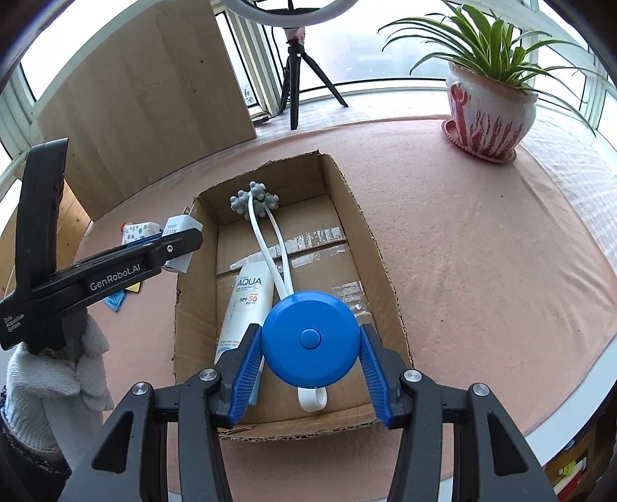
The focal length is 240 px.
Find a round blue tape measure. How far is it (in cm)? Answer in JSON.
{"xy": [309, 333], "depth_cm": 10.8}
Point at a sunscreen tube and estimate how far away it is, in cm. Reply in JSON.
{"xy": [249, 306], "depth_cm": 20.5}
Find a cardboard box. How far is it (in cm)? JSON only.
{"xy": [335, 256], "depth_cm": 24.6}
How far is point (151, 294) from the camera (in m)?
0.282
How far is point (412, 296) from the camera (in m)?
0.212
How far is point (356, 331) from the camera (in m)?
0.111
